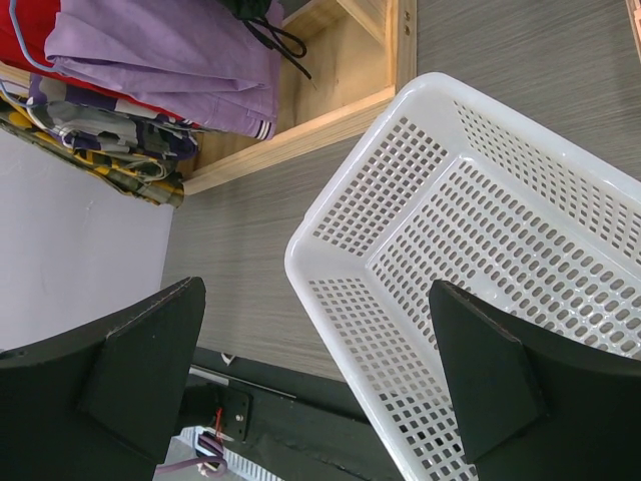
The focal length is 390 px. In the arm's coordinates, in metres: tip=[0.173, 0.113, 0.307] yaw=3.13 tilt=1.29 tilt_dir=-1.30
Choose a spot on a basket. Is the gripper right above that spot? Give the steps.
Basket: at (457, 190)
Spot straight below the gripper: (540, 330)
Gap right in the image ≈ -0.062 m
Gap up in the image ≈ 0.155 m
Image right, in the arm's axes = (cos(yaw), sin(yaw)) = (cos(3.13), sin(3.13)) = (-1.000, 0.012)
Image up, in the arm's axes = (-sin(yaw), cos(yaw)) = (-0.012, -1.000)
Move = gap right × image right + gap up × image up = -0.062 × (-1.000, 0.012) + 0.155 × (-0.012, -1.000) = (0.060, -0.156) m
Target = tip + move = (0.173, 0.113) + (0.060, -0.156) = (0.233, -0.043) m
Length of the move = √(0.060² + (-0.156)²) = 0.167 m
Lined up (within 0.02 m)? 0.167 ≥ 0.02, so no
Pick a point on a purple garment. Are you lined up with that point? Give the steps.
Purple garment: at (183, 57)
Spot straight below the gripper: (540, 330)
Gap right in the image ≈ -0.278 m
Gap up in the image ≈ 0.318 m
Image right, in the arm's axes = (cos(yaw), sin(yaw)) = (cos(3.13), sin(3.13)) = (-1.000, 0.012)
Image up, in the arm's axes = (-sin(yaw), cos(yaw)) = (-0.012, -1.000)
Move = gap right × image right + gap up × image up = -0.278 × (-1.000, 0.012) + 0.318 × (-0.012, -1.000) = (0.274, -0.321) m
Target = tip + move = (0.173, 0.113) + (0.274, -0.321) = (0.447, -0.208) m
Length of the move = √(0.274² + (-0.321)²) = 0.422 m
Lined up (within 0.02 m)? 0.422 ≥ 0.02, so no
